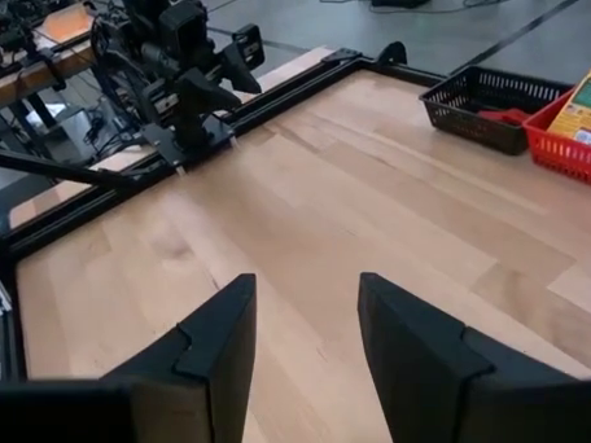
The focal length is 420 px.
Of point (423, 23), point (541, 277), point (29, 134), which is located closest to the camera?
point (541, 277)

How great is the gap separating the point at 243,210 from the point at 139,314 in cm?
19.9

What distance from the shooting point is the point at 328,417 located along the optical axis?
357mm

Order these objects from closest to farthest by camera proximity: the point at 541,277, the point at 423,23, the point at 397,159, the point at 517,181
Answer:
the point at 541,277, the point at 517,181, the point at 397,159, the point at 423,23

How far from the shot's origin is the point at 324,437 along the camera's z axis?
0.347 meters

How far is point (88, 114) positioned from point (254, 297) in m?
3.363

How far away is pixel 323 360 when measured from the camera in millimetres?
397

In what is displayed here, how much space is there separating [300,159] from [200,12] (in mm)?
254

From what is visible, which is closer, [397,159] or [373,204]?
[373,204]

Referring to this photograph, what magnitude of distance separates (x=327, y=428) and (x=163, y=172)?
20.11 inches

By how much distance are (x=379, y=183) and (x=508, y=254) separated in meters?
0.190

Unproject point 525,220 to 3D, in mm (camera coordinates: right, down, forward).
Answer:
(248, -1, 466)

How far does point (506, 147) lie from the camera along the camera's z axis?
1.777 feet

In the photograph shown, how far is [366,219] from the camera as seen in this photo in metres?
0.526

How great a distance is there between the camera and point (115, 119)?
9.131ft

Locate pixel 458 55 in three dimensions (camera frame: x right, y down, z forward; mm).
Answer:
(1077, -1109, 2844)

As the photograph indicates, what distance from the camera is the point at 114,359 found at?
455 millimetres

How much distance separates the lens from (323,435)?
13.69 inches

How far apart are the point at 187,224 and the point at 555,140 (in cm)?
47.2

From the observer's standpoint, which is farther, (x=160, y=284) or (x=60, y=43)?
(x=60, y=43)

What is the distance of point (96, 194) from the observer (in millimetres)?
700

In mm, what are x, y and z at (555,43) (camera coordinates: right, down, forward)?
(1617, -1112, 2691)

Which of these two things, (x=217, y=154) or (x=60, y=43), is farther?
(x=60, y=43)
